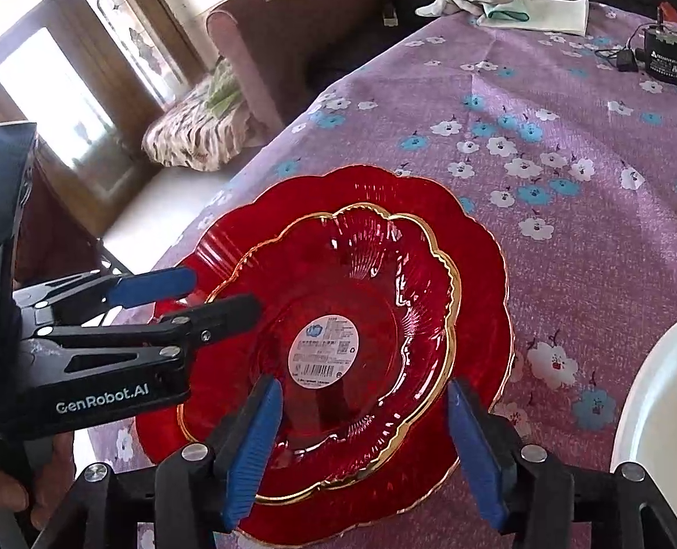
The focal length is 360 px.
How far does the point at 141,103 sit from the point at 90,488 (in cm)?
324.2

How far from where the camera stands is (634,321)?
0.449 ft

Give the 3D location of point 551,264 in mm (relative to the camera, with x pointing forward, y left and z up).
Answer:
(176, -120, 6)

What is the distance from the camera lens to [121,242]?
223.7cm

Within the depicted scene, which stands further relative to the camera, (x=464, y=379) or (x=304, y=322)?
(x=304, y=322)

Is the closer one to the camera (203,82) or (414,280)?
(414,280)

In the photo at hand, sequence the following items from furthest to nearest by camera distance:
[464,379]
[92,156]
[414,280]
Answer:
[92,156]
[414,280]
[464,379]

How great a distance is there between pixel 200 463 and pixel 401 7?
1751mm

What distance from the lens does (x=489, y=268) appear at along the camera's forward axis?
14.0cm

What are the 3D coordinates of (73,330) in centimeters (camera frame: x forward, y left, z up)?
(11.0, 10.4, -2.0)

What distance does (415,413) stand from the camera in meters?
0.118

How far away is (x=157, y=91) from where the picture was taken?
2553 mm

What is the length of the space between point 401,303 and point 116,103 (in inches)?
123.97

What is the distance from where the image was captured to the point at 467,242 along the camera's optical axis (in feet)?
0.498

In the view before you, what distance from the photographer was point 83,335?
10.8 cm

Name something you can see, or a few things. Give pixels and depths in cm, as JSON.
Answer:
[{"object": "white label", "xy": [344, 330], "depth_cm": 18.9}, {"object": "larger red scalloped plate", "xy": [472, 249], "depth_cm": 14.9}]

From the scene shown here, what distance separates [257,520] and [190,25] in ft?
11.555

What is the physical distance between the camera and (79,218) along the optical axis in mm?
2303
